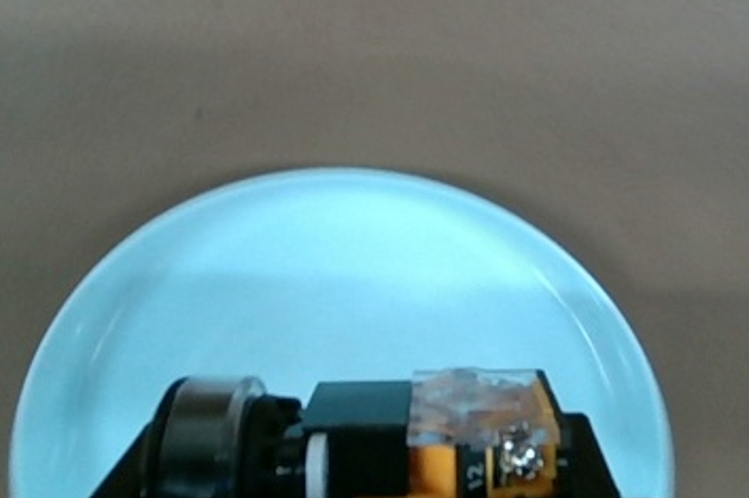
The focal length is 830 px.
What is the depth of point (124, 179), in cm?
22.8
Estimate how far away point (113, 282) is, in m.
0.220
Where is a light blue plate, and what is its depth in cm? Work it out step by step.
Position in the image: (302, 278)
Endpoints: (41, 346), (629, 330)
Apparent size = sqrt((629 - 41)**2 + (346 - 330)**2) = 588 px
Real size ~ 15.7 cm
Distance from the camera = focal length * real size / apparent size = 830 * 15.7 / 588 = 22.2 cm
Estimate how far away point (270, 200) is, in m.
0.223
